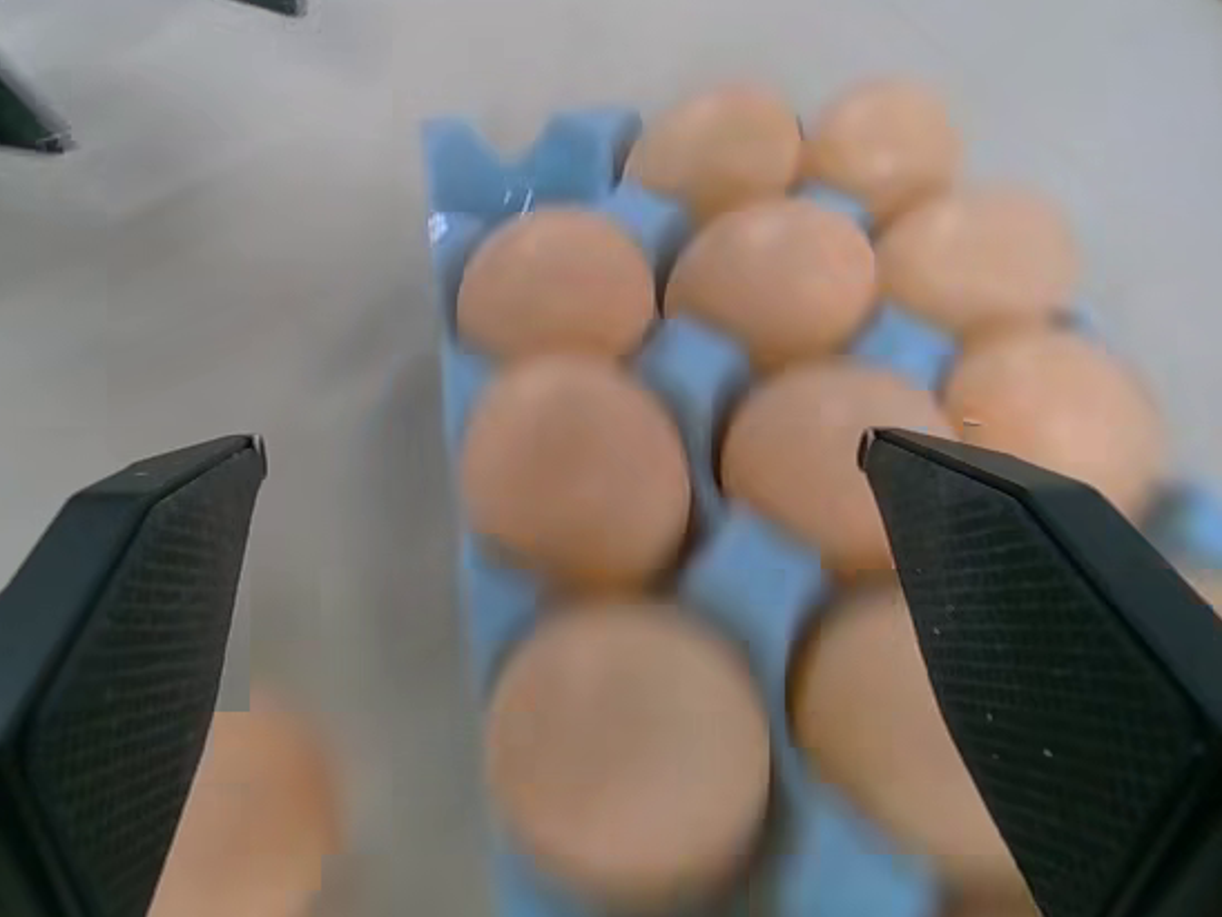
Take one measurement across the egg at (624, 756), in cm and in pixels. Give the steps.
Physical size ≈ 4.0 cm
Edges: (487, 756), (770, 756)
Size in the image = 770 − 487 = 283 px
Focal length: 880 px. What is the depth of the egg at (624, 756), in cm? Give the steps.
Depth = focal length × physical size ÷ size in the image = 880 × 4.0 ÷ 283 = 12.4 cm
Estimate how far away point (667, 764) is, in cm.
12.1
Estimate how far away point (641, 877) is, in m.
0.113
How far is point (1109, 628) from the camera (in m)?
0.062
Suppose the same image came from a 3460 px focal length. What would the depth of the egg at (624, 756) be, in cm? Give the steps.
Depth = focal length × physical size ÷ size in the image = 3460 × 4.0 ÷ 283 = 48.9 cm
